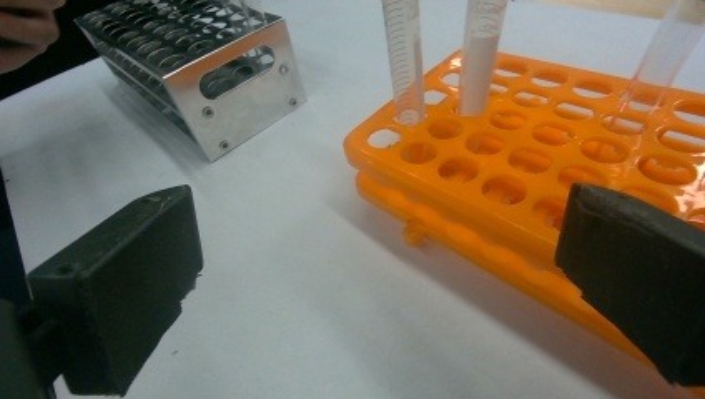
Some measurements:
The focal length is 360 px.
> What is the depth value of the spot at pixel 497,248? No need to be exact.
16 cm
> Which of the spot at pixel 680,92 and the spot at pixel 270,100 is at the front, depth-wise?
the spot at pixel 680,92
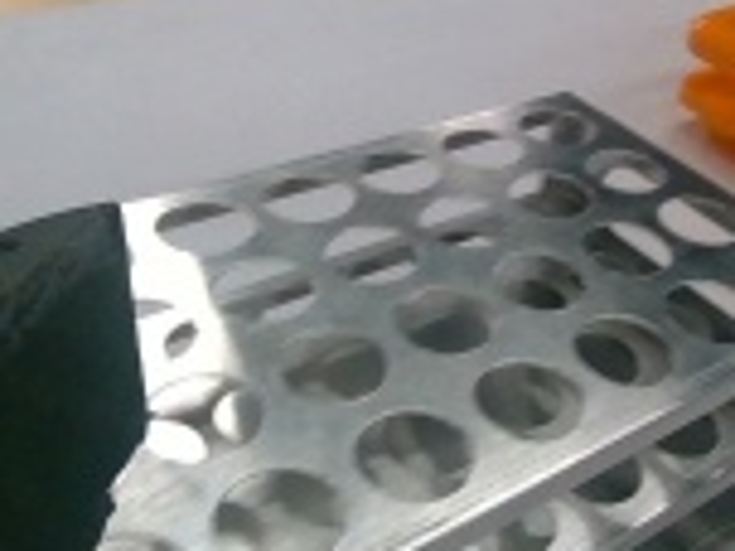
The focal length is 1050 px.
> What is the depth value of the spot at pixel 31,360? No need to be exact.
8 cm
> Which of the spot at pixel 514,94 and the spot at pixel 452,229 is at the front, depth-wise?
the spot at pixel 452,229
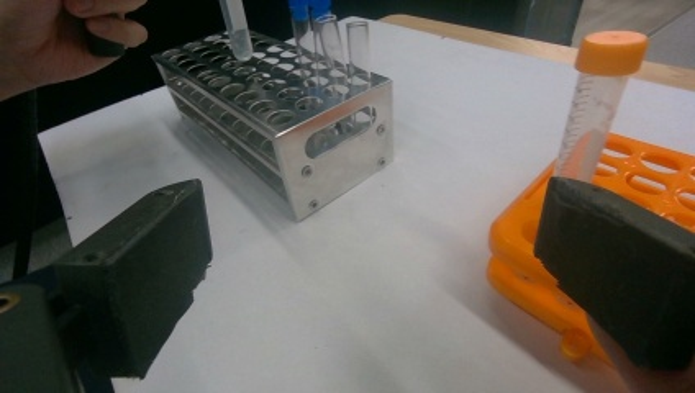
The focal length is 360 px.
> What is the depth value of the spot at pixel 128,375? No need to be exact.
6 cm
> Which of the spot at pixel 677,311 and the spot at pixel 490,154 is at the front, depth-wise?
the spot at pixel 677,311
